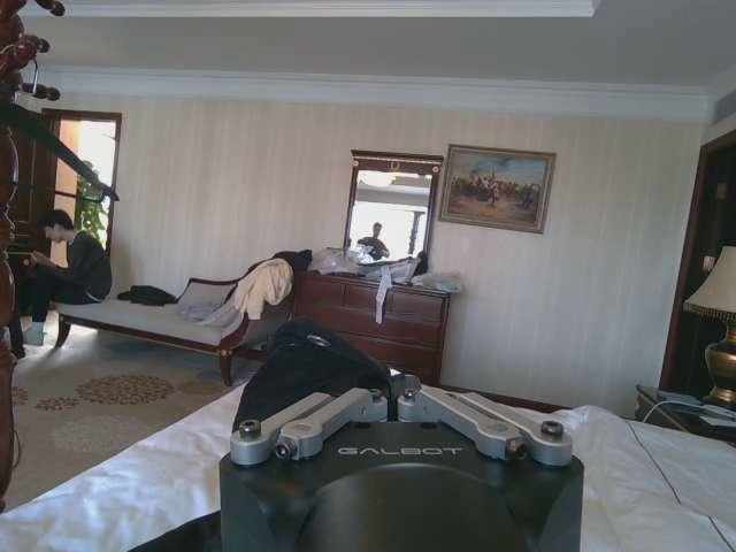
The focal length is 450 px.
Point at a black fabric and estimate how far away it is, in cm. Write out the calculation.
Location: (150, 296)
Endpoints: (119, 295), (171, 295)
Span in the image = 171 - 119 = 52 px
True span ~ 46.4 cm
Distance = focal length * true span / span in the image = 450 * 46.4 / 52 = 401.5 cm
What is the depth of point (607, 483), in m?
1.066
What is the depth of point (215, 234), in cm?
415.3
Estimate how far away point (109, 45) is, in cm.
371.4
